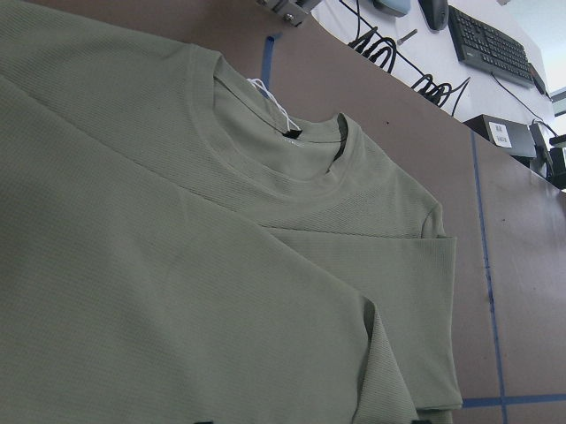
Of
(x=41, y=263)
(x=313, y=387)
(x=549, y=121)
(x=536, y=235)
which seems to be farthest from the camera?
(x=549, y=121)

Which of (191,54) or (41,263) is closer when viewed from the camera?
(41,263)

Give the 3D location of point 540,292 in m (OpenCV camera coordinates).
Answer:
(0.430, 0.131, 0.686)

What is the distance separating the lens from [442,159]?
0.582 meters

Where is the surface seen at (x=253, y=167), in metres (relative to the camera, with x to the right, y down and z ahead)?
(-0.026, -0.041, 0.360)

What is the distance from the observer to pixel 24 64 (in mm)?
263

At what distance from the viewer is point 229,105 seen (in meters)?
0.361

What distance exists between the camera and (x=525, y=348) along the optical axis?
23.79 inches

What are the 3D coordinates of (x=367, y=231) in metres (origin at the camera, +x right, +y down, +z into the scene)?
(0.089, 0.019, 0.437)

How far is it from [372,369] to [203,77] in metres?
0.304

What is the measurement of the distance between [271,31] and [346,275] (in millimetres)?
256

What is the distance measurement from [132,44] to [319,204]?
211 millimetres

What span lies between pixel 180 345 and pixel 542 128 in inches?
51.05

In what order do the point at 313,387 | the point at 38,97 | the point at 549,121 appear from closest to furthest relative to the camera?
the point at 38,97
the point at 313,387
the point at 549,121

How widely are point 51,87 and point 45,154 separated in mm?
48

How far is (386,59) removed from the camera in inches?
23.11

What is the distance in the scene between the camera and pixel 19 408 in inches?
8.45

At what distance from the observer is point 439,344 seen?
18.08 inches

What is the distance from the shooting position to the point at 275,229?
1.170 feet

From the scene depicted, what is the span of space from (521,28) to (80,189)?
155.7 centimetres

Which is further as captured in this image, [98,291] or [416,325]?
[416,325]

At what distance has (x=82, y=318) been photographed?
0.246 meters

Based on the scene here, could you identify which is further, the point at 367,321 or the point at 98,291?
the point at 367,321
